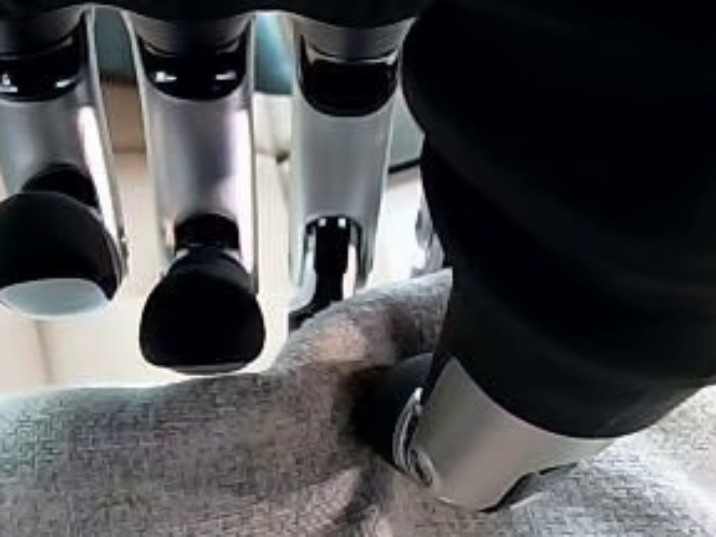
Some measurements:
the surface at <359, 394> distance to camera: 12.0 cm
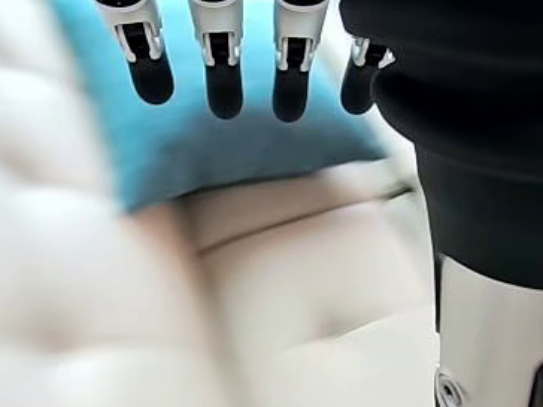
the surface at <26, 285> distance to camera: 35.7 cm
